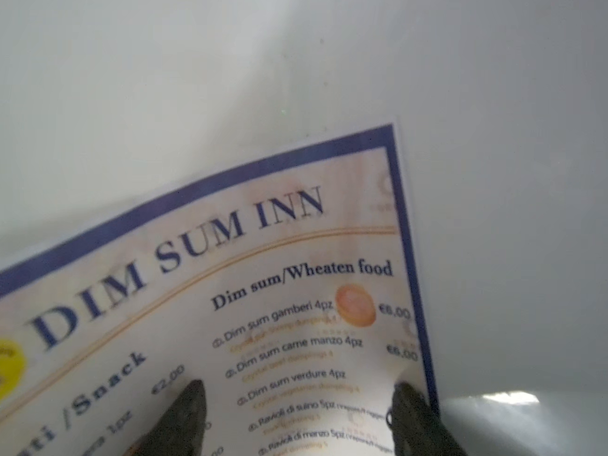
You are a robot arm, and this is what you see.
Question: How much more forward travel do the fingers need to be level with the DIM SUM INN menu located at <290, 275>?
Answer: It's 1.4 cm.

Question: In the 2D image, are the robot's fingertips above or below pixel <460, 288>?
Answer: The robot's fingertips appear below pixel <460, 288> in the 2D image.

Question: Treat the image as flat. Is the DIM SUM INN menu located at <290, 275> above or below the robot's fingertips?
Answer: The DIM SUM INN menu located at <290, 275> appears above the robot's fingertips in the image.

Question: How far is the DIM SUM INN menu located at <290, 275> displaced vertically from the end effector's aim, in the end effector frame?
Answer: The DIM SUM INN menu located at <290, 275> is 3.2 cm up.

